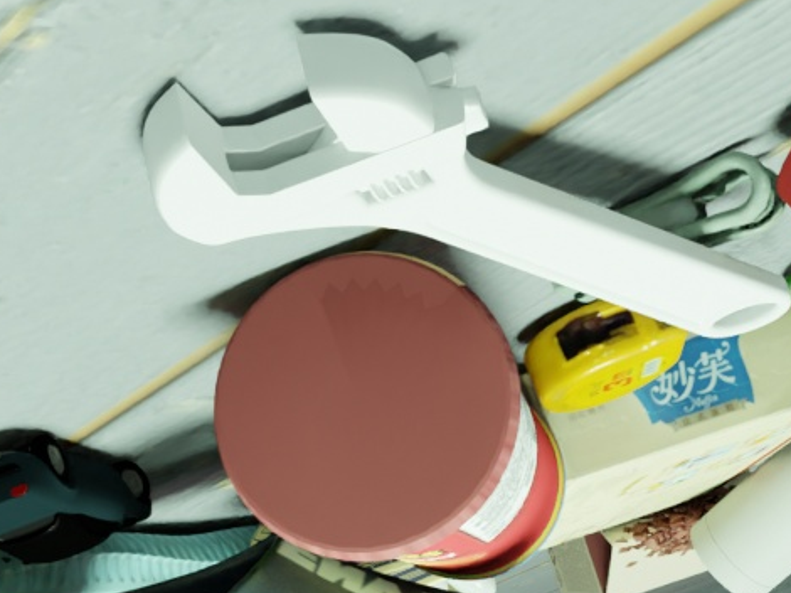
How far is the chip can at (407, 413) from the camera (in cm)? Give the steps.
Opposite edges: (216, 435), (551, 437)
Real size across the view ≈ 11.4 cm
Size in the image = √((551 − 216)² + (437 − 435)²) = 335 px
Focal length ≈ 1540 px
Depth = focal length × real size ÷ size in the image = 1540 × 11.4 ÷ 335 = 52.4 cm
